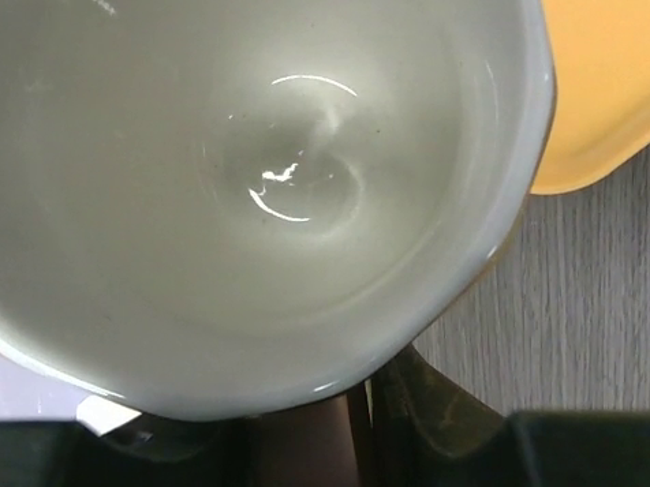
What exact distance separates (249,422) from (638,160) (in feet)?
0.551

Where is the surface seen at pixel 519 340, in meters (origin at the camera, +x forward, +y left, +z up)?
(0.240, -0.080, -0.040)

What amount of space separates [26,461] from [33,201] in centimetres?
7.0

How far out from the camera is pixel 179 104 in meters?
0.114

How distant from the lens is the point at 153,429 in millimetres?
76

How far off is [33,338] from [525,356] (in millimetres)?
206

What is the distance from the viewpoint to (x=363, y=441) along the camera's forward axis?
94mm

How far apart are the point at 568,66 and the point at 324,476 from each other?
0.166 metres

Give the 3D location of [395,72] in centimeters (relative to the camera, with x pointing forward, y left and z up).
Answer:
(10.6, -1.3, 3.1)

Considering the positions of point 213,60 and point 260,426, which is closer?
point 260,426

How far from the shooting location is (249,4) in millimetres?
107

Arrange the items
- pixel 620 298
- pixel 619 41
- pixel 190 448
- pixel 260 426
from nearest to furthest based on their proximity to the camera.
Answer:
pixel 190 448, pixel 260 426, pixel 619 41, pixel 620 298

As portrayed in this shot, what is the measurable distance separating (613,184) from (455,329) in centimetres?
9.1

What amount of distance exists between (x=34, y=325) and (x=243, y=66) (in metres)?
0.061

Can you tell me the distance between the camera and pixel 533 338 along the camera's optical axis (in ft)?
0.773

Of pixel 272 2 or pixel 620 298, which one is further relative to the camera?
pixel 620 298

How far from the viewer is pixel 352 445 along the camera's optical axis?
9.2cm

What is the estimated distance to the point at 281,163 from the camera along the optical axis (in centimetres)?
11.9

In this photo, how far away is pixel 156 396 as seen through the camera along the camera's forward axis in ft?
0.255

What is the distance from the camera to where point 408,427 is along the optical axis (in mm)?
77

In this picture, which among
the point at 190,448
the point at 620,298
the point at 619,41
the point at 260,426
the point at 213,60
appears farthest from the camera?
the point at 620,298

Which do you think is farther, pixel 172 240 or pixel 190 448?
pixel 172 240

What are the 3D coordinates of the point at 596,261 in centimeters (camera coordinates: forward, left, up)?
(21.2, -9.9, -0.6)
